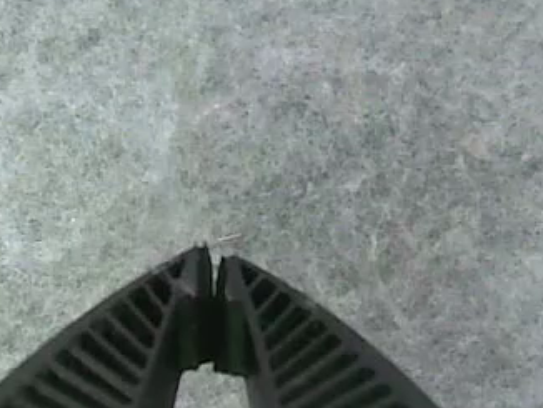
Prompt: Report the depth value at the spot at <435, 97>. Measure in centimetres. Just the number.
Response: 17.1

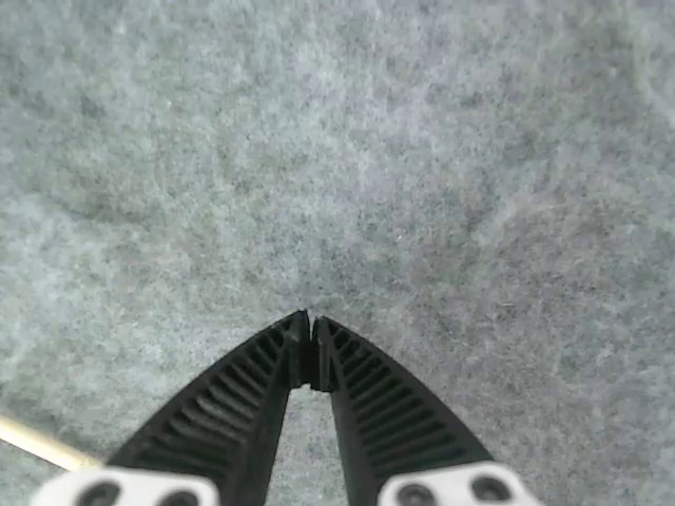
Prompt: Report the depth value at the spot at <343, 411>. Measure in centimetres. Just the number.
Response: 9.6

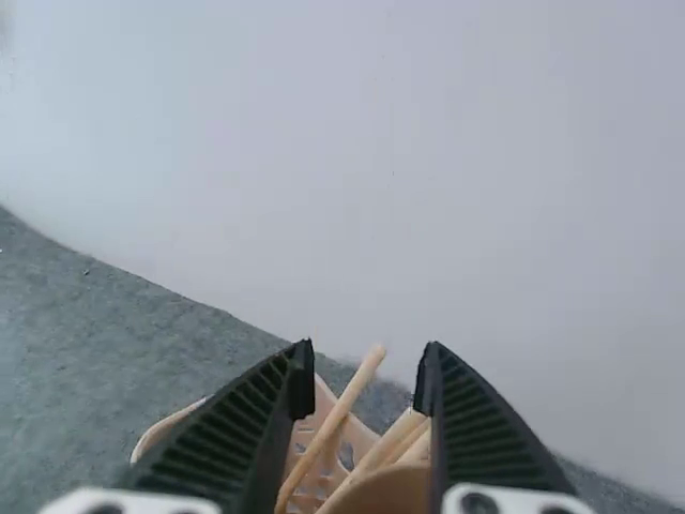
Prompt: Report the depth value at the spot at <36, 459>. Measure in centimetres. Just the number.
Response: 32.0

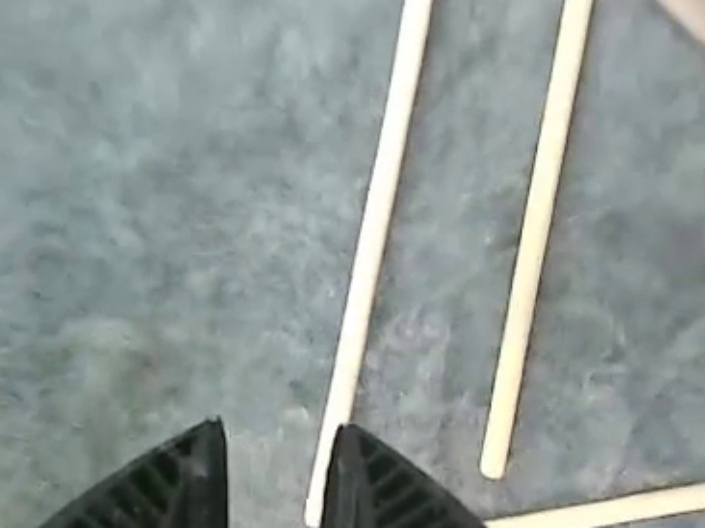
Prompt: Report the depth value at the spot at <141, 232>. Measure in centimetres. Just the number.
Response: 20.7

